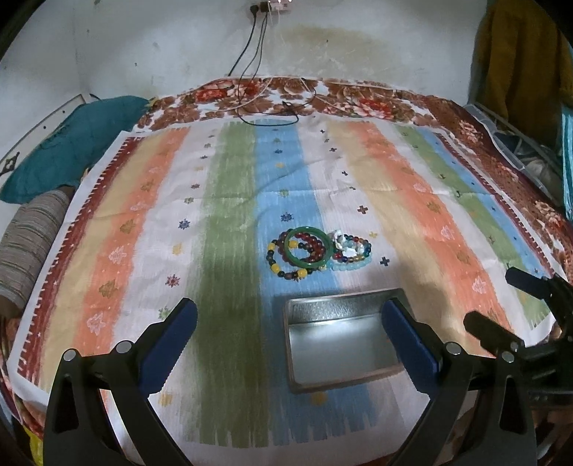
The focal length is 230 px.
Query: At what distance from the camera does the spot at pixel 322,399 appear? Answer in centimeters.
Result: Roughly 20.2 centimeters
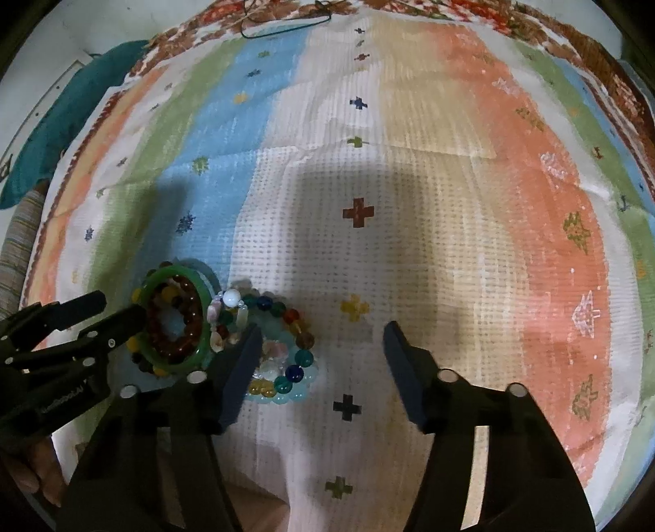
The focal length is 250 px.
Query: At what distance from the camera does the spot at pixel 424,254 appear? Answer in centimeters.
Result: Roughly 14.1 centimeters
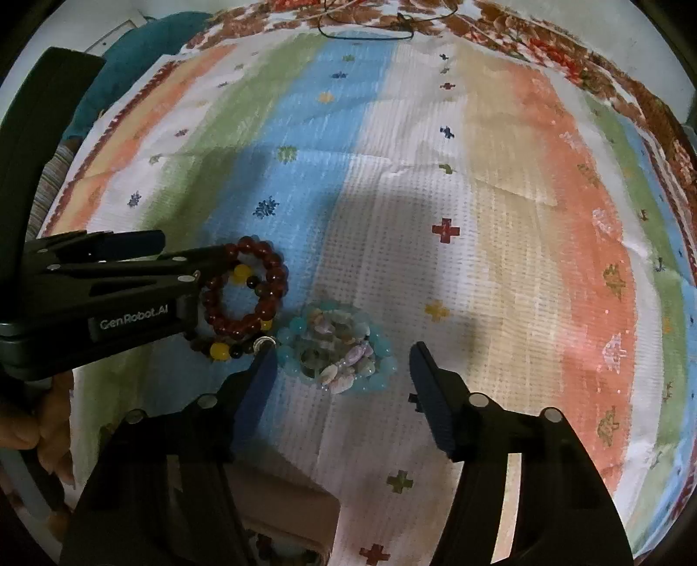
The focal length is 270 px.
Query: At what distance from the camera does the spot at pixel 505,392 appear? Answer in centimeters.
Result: Roughly 14.3 centimeters
